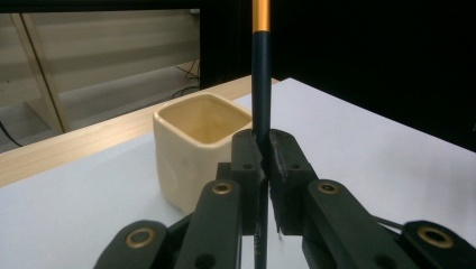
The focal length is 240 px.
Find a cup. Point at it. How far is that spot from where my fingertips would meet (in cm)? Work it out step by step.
Where the fingertips would meet: at (260, 148), depth ≈ 11.2 cm
Cup: at (199, 120), depth ≈ 27.9 cm
Ahead = object depth - fingertip depth = 27.9 - 11.2 = 16.7 cm
Right of the fingertips ≈ -5.4 cm
Down from the fingertips ≈ -2.3 cm
Total distance = sqrt(ahead^2 + right^2 + down^2) = sqrt(16.7^2 + (-5.4)^2 + (-2.3)^2) = 17.7 cm
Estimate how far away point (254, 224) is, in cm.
7.7
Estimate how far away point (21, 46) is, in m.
1.03
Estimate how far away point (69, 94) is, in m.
1.58
